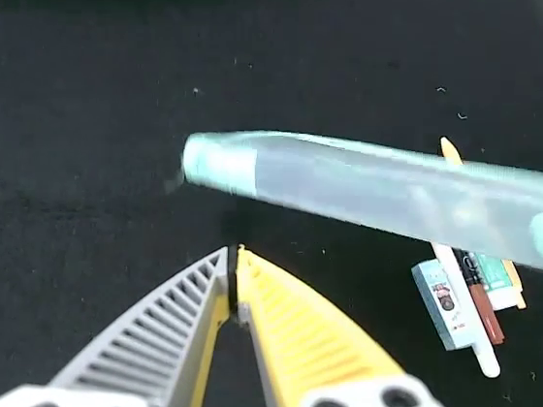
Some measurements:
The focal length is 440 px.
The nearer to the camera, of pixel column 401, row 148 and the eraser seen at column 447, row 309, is the eraser seen at column 447, row 309.
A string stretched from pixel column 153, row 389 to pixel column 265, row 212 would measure 25 cm.
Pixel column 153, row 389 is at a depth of 8 cm.
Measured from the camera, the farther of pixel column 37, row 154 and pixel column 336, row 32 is pixel column 336, row 32.
